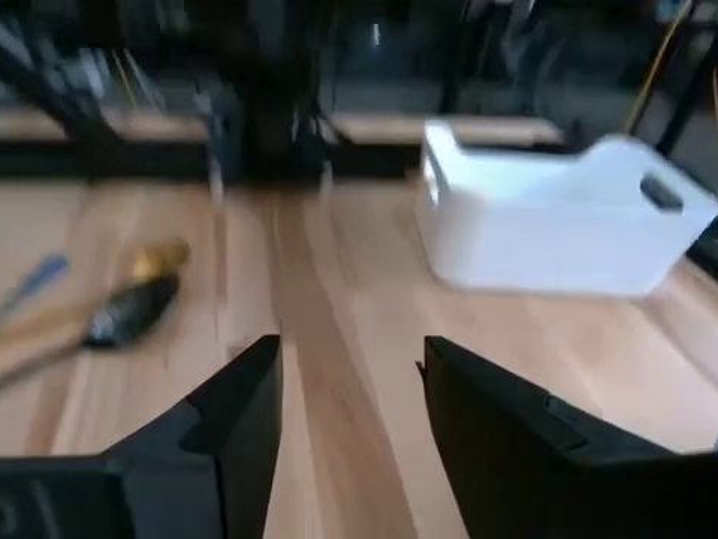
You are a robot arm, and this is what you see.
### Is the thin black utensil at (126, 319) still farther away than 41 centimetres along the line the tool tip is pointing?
No.

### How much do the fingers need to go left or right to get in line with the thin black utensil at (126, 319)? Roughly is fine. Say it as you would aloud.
Thirteen centimetres left.

